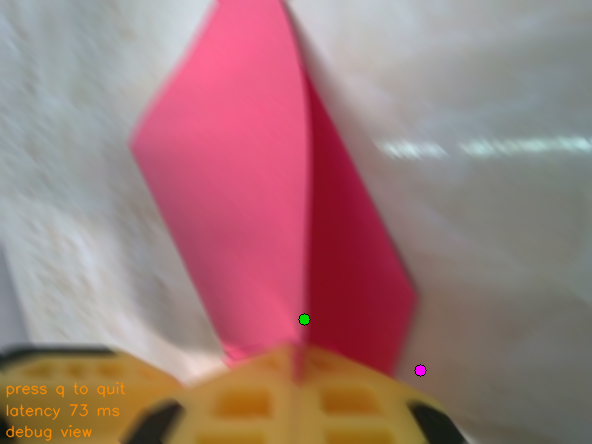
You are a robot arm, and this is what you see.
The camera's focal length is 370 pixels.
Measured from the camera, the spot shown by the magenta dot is 8.8 centimetres away.
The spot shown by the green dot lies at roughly 10.8 centimetres from the camera.
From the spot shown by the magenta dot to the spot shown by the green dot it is 3.5 centimetres.
